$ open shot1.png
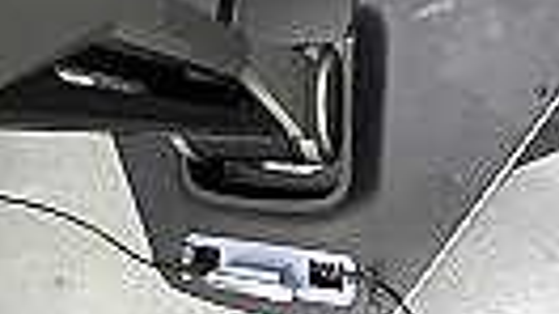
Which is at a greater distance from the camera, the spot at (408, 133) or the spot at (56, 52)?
The spot at (408, 133).

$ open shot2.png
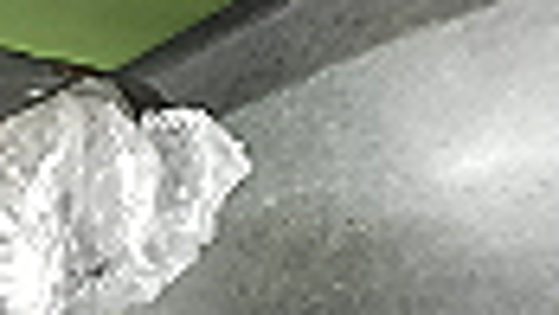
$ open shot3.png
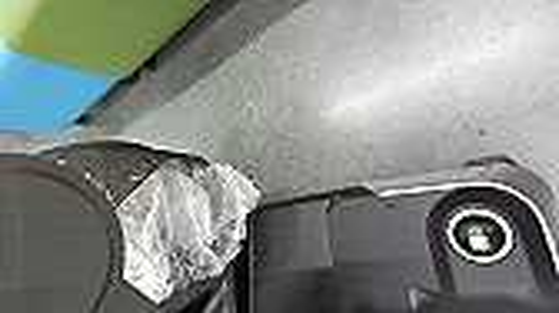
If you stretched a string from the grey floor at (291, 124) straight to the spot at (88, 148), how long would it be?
About 0.460 m.

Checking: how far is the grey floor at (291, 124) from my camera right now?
About 0.779 m.

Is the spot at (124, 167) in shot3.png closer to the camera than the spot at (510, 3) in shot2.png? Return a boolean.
True

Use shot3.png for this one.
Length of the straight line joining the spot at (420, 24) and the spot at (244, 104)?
About 0.484 m.

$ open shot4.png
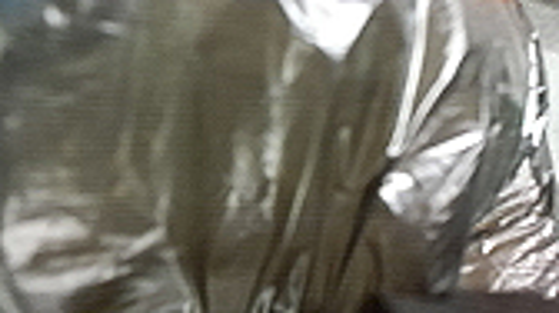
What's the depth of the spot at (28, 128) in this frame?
About 0.079 m.

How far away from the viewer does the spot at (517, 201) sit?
About 0.145 m.

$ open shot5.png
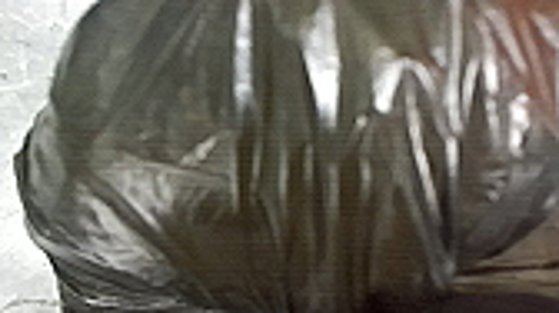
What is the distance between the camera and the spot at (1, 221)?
About 0.165 m.

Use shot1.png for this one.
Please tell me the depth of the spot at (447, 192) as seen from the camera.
About 0.360 m.

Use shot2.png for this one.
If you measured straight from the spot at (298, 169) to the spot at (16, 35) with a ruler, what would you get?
About 0.475 m.

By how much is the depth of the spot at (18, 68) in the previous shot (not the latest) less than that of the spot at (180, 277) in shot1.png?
0.424 m.

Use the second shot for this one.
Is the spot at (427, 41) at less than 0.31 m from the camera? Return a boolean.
False

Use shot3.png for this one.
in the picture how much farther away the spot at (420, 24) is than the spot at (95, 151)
About 0.158 m.

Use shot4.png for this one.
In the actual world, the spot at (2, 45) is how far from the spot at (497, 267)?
About 0.204 m.

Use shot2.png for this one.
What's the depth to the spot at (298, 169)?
About 0.844 m.

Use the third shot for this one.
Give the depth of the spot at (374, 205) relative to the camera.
About 0.373 m.

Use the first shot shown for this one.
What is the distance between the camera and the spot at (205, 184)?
About 0.479 m.

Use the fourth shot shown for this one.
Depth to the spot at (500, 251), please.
About 0.142 m.

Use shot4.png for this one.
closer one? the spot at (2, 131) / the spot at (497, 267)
The spot at (2, 131).

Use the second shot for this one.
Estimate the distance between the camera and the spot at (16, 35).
About 0.876 m.

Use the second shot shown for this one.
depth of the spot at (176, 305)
About 0.951 m.

